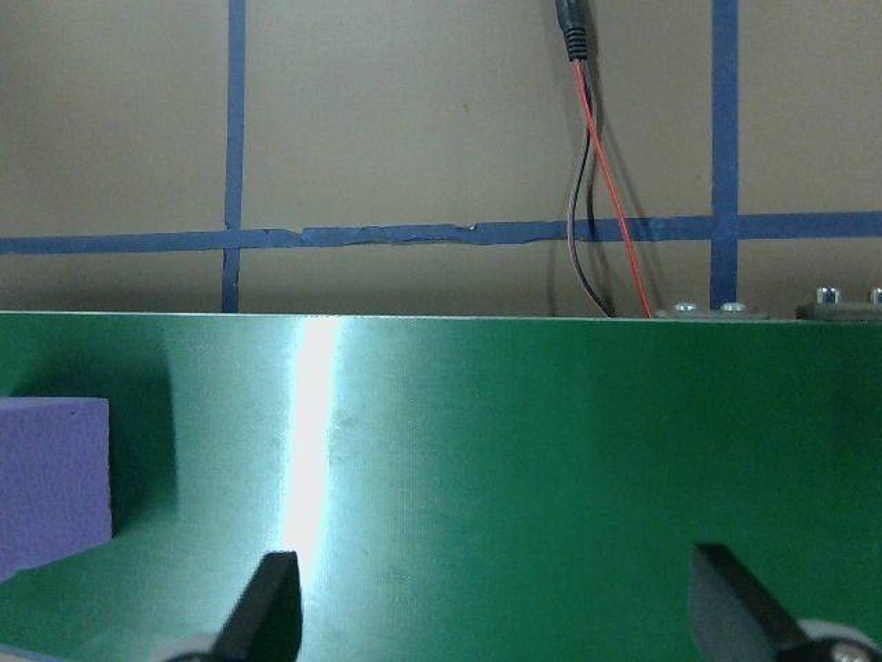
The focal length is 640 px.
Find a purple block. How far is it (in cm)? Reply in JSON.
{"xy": [53, 437], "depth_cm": 24.9}
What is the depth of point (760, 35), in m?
0.258
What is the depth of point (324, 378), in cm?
24.1
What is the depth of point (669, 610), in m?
0.202
